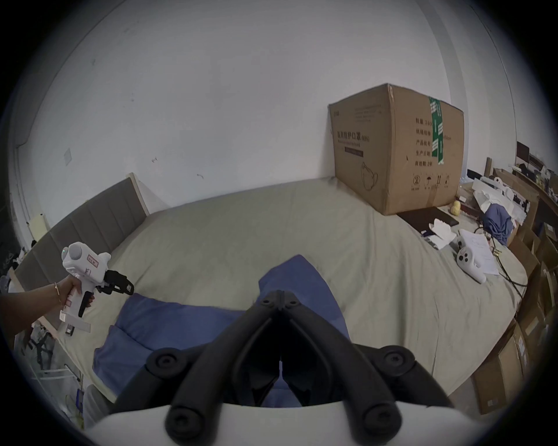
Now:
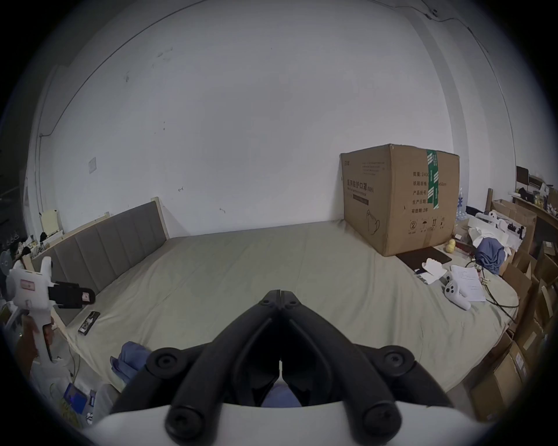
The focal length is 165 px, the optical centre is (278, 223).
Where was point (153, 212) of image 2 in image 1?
[129, 190]
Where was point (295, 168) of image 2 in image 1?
[277, 122]
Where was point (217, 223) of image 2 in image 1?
[196, 191]
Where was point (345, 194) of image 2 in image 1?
[336, 148]
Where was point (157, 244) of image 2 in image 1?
[136, 222]
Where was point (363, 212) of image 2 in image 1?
[357, 166]
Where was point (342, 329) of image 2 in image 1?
[340, 309]
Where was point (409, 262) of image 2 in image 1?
[413, 222]
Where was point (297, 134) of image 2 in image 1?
[278, 85]
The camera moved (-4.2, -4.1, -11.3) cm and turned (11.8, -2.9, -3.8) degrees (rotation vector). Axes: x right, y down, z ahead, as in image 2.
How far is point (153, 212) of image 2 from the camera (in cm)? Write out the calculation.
In image 1: (129, 190)
Lens distortion: too large to triangulate
Depth by eye ≈ 110.5 cm
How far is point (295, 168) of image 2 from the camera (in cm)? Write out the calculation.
In image 1: (277, 122)
Lens distortion: too large to triangulate
Depth by eye ≈ 112.7 cm
